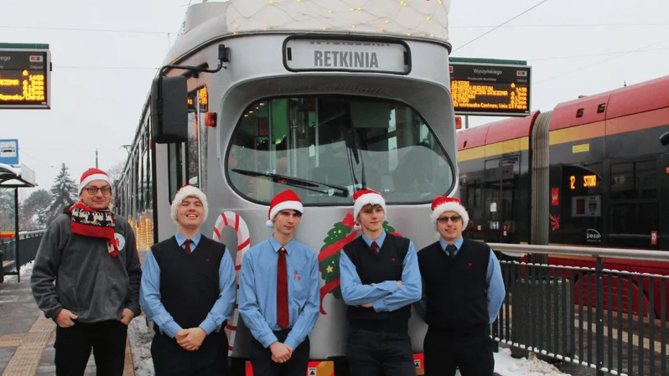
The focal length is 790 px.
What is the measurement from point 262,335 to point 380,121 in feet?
6.52

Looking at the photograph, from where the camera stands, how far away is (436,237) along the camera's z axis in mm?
5730

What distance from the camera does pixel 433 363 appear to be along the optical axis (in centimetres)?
503

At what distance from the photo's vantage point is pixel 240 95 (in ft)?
18.8

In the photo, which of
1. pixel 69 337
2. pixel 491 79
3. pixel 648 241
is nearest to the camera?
pixel 69 337

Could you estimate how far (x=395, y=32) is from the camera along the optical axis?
19.3 ft

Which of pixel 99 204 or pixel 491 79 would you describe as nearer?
pixel 99 204

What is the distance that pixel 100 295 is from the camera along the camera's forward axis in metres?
4.75

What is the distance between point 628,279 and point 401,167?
2.08 meters

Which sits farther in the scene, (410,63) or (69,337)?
(410,63)

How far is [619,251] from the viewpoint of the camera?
6562 millimetres

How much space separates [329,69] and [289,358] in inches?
82.9

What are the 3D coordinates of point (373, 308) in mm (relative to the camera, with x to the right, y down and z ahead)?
(238, 737, 4789)

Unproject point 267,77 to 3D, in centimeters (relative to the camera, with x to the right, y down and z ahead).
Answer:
(-47, -79, 564)

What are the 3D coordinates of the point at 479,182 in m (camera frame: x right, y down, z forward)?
(3.10, -0.12, 16.89)

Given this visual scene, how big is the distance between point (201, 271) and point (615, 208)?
8816 mm

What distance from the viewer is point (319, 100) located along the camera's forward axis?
5810 millimetres

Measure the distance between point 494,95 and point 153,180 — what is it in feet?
24.1

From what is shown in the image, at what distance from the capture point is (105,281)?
479cm

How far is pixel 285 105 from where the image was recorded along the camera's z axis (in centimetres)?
577

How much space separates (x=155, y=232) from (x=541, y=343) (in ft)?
12.9

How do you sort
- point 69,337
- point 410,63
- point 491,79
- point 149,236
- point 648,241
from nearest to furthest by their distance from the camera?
point 69,337 < point 410,63 < point 149,236 < point 648,241 < point 491,79
